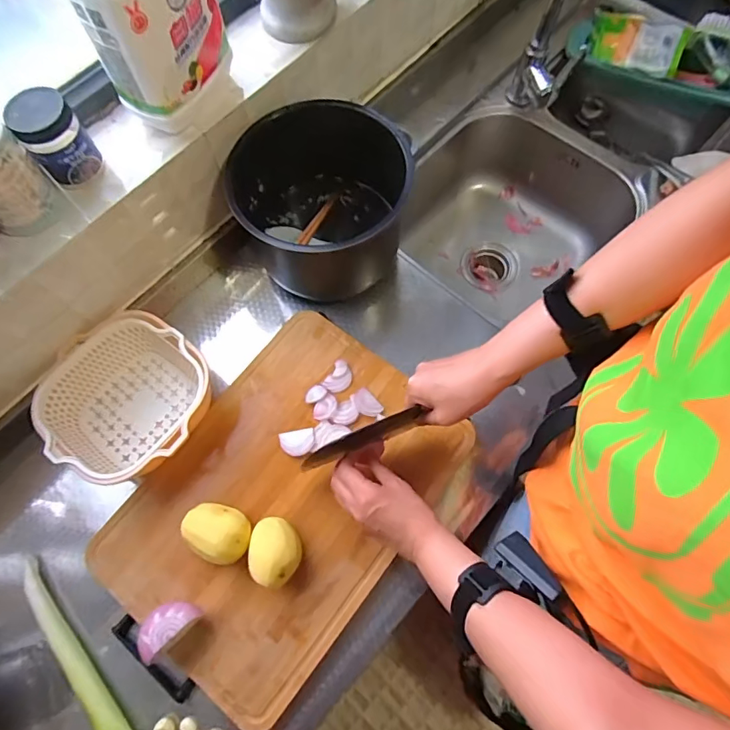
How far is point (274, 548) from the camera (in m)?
0.536
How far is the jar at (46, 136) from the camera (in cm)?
53.6
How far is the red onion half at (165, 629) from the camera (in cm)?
54.8
